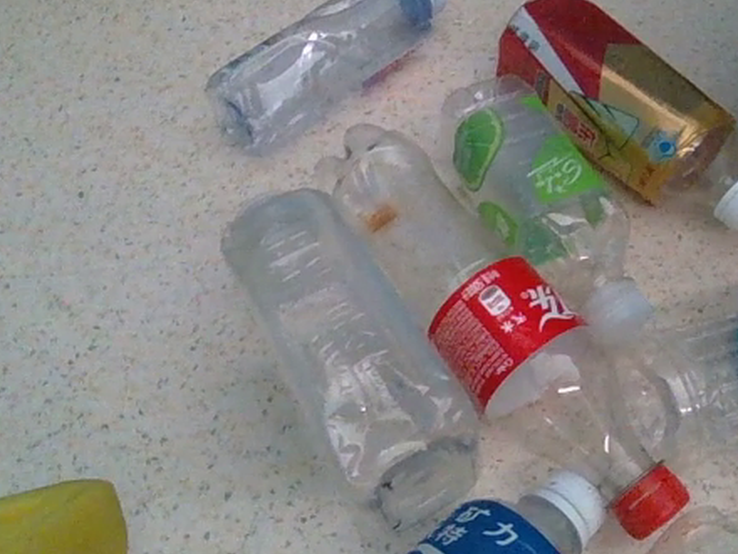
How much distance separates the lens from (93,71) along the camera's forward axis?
0.480m

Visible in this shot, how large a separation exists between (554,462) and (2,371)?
0.920 ft

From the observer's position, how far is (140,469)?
12.52 inches

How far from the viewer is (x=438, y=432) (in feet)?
0.753

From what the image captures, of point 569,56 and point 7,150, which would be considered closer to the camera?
point 569,56

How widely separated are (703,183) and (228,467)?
29.2 cm

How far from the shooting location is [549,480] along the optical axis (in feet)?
0.899

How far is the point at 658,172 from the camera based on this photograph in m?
0.344

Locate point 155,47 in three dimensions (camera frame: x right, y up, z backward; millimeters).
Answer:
(-155, 167, -491)

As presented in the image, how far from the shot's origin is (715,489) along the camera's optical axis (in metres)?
0.285

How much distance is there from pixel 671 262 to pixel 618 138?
77 millimetres

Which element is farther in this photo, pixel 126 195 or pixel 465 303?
pixel 126 195

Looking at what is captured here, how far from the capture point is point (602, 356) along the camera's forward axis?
288 millimetres

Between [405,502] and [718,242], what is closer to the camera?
[405,502]

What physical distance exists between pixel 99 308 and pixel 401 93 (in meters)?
0.235

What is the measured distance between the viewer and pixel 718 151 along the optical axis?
0.349 m

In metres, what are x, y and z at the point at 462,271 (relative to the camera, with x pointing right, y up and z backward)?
(0.043, 0.003, -0.298)

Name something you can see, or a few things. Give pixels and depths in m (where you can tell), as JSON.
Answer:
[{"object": "red-label bottle", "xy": [505, 333], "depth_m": 0.275}, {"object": "clear bottle", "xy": [326, 36]}]
